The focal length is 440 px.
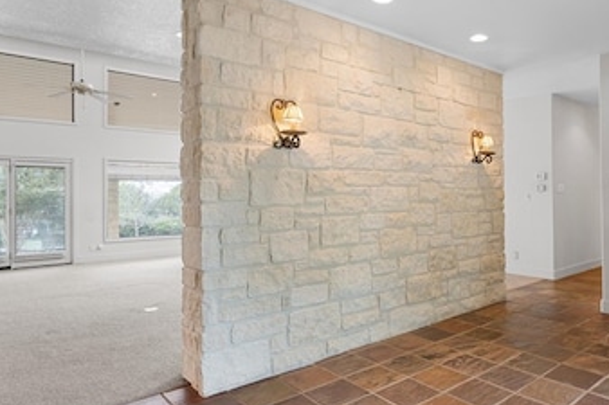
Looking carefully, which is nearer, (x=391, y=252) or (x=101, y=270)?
(x=391, y=252)

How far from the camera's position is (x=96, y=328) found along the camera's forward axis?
4.50 meters

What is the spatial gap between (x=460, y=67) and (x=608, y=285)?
101 inches

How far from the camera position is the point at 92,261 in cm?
887

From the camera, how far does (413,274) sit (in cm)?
376

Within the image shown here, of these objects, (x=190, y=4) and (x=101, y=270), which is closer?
(x=190, y=4)

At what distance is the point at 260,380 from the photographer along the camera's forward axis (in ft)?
9.86

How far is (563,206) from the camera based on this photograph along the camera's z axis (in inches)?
218

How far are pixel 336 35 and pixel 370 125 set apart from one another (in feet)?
2.36

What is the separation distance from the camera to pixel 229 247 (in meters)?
2.89

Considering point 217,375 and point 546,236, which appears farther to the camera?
point 546,236

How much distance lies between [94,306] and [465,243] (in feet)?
13.1

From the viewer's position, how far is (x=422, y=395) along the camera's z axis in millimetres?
2531

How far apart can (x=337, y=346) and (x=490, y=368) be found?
112 centimetres

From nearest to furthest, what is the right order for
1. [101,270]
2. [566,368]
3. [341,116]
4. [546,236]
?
[566,368] → [341,116] → [546,236] → [101,270]

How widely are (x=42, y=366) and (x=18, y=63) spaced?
20.3 ft

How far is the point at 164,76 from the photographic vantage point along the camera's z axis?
9.30m

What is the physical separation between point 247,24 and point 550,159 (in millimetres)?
4462

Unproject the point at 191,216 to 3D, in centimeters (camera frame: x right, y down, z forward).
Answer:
(-63, 8, 295)

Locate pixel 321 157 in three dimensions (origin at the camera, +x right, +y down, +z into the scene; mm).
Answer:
(166, -331, 3251)

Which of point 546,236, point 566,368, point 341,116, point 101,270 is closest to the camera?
point 566,368

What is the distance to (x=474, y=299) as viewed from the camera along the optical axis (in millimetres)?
4184

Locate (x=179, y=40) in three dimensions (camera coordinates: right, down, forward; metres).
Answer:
(-1.06, -1.50, 4.40)
